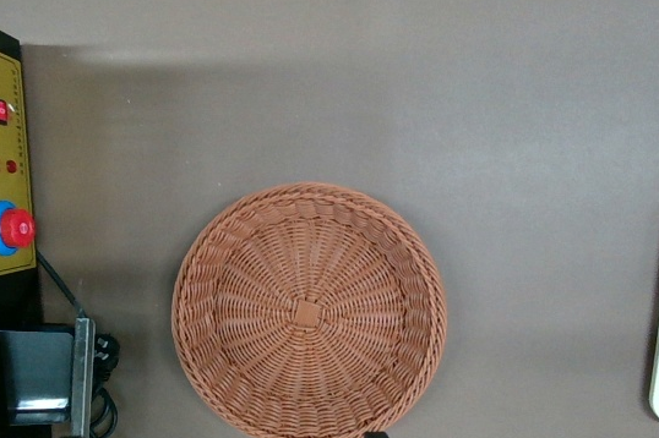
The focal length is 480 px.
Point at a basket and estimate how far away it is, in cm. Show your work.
Position in the image: (310, 300)
Opposite edges: (173, 316), (445, 316)
Span in the image = 445 - 173 = 272 px
Actual span ≈ 29.0 cm
Distance = focal length · actual span / span in the image = 480 · 29.0 / 272 = 51.2 cm
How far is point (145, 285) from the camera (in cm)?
57.1
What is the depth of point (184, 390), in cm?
58.9
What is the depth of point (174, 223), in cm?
55.6
